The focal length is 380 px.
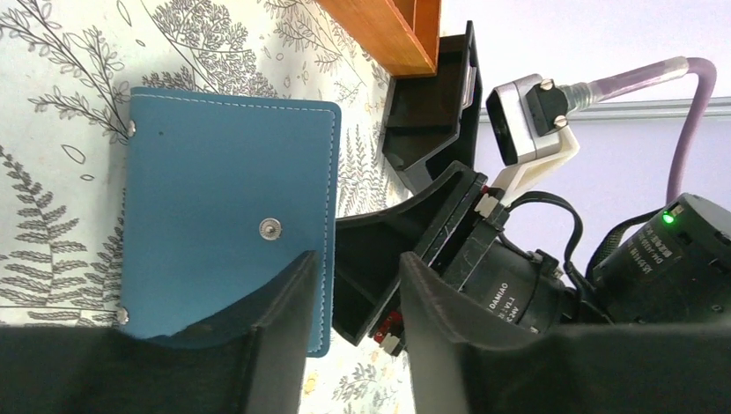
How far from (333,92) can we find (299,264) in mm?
205

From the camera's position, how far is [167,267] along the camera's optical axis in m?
0.142

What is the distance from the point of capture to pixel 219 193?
142mm

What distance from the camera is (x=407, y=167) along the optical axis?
374 millimetres

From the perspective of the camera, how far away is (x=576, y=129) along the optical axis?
2.575 feet

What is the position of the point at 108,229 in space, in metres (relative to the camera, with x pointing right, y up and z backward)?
(-0.100, -0.009, -0.146)

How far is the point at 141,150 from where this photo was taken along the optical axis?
14.0 cm

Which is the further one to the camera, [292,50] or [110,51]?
[292,50]

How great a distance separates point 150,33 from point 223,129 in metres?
0.059

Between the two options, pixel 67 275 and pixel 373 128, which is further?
pixel 373 128

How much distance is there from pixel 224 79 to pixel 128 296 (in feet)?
0.376

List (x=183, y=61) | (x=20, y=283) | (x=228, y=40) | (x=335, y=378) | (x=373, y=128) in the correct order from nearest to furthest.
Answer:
(x=20, y=283), (x=183, y=61), (x=228, y=40), (x=335, y=378), (x=373, y=128)

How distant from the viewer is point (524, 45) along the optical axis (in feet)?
2.113

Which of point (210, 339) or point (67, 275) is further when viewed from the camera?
point (67, 275)

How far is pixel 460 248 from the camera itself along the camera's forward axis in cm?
17.0

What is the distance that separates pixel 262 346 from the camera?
0.220 ft

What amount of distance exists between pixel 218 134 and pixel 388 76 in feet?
0.975

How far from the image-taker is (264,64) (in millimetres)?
223

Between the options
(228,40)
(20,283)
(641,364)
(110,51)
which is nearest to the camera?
(641,364)

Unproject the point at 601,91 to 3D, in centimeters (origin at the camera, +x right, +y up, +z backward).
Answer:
(10.5, 5.2, -16.8)

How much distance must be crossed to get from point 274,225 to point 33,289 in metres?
0.081

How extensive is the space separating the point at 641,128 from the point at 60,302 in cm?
90.2

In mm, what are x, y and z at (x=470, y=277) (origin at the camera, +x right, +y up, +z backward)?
(49, -33, -177)
